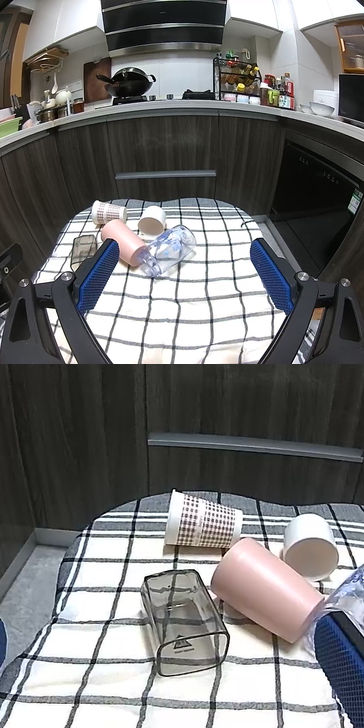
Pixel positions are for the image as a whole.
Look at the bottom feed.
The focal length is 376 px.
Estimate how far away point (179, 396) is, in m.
0.91
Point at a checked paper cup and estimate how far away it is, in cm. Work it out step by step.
Location: (203, 518)
Edge pixels: (167, 518), (242, 526)
Span in the image = sqrt((242 - 167)^2 + (526 - 518)^2) = 75 px
Real span: about 9.5 cm
Depth = focal length * real span / span in the image = 376 * 9.5 / 75 = 47.6 cm
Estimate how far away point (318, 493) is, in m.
0.98
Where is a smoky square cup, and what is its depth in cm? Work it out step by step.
Location: (184, 622)
Edge pixels: (150, 627), (220, 614)
Span in the image = sqrt((220 - 150)^2 + (627 - 614)^2) = 71 px
Real span: about 6.4 cm
Depth = focal length * real span / span in the image = 376 * 6.4 / 71 = 33.9 cm
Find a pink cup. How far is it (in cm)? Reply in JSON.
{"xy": [265, 588], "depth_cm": 35.0}
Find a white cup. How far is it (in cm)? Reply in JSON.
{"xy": [311, 548], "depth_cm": 40.7}
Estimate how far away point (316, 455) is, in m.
0.92
